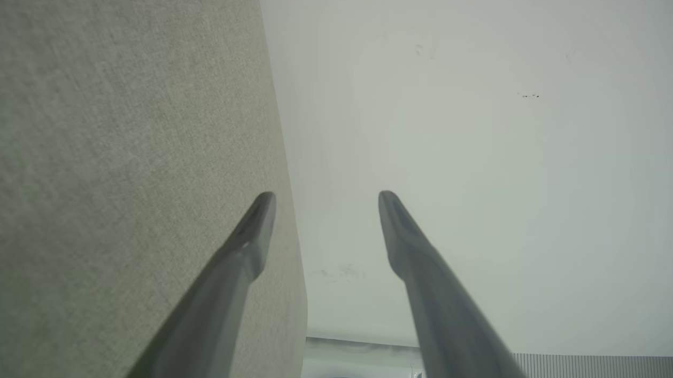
how far between the spot at column 415, row 112 and the spot at column 607, row 144
Give it in mm.
Answer: 467mm.
Which is closer to the camera if you compare the spot at column 607, row 144 and the spot at column 122, row 17?
Answer: The spot at column 122, row 17.
Is the spot at column 415, row 112 nearer to the point the photo was taken from than the spot at column 526, row 220? Answer yes or no.
Answer: Yes.
